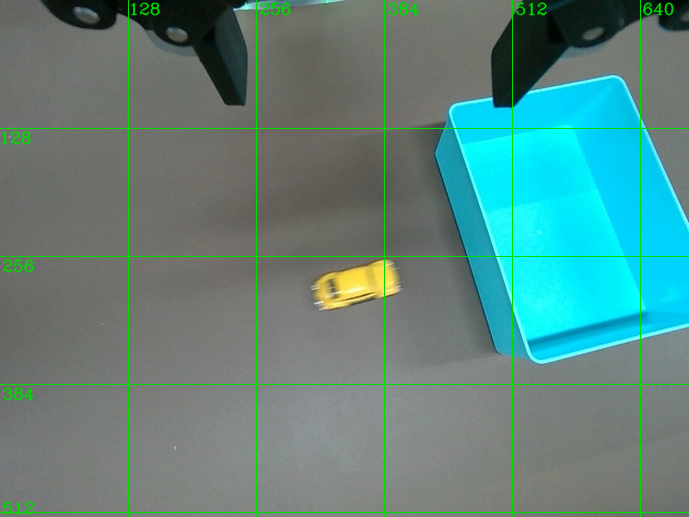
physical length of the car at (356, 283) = 4.5 in.
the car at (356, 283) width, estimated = 1.8 in.
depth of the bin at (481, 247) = 20.2 in.
